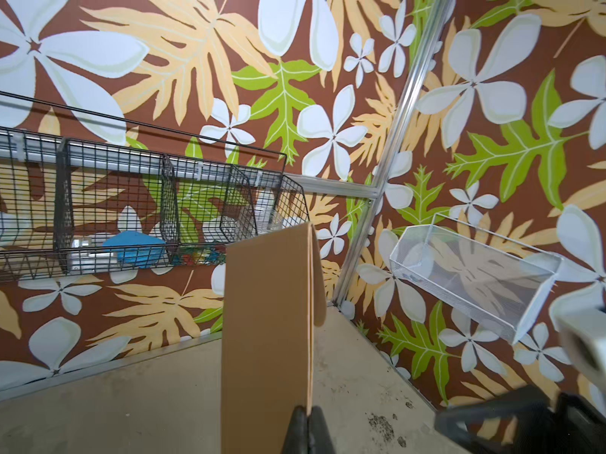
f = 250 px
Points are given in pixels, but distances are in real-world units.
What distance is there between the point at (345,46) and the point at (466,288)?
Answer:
That's roughly 57.8cm.
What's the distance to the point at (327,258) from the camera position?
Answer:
I'd estimate 79.9cm.
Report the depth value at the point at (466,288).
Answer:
Maybe 58.8cm.
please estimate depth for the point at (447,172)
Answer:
The depth is 62.3cm.
